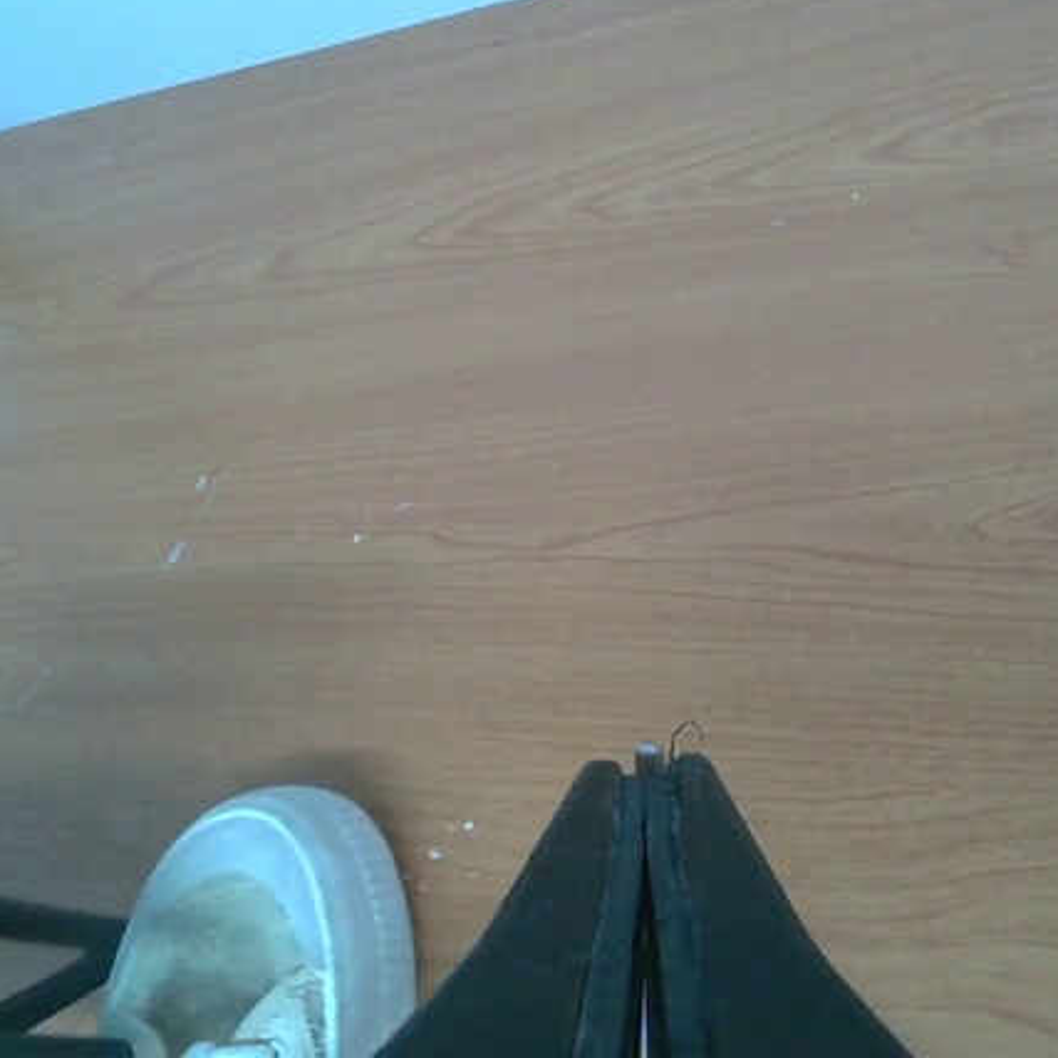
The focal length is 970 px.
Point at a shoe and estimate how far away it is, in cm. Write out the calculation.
Pixel: (266, 945)
Edge pixels: (130, 922), (410, 922)
Apparent size = 410 - 130 = 280 px
Actual size ≈ 9.1 cm
Depth = focal length × actual size / apparent size = 970 × 9.1 / 280 = 31.5 cm
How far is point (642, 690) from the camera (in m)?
0.352
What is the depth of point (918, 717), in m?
0.317
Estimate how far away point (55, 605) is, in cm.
46.7
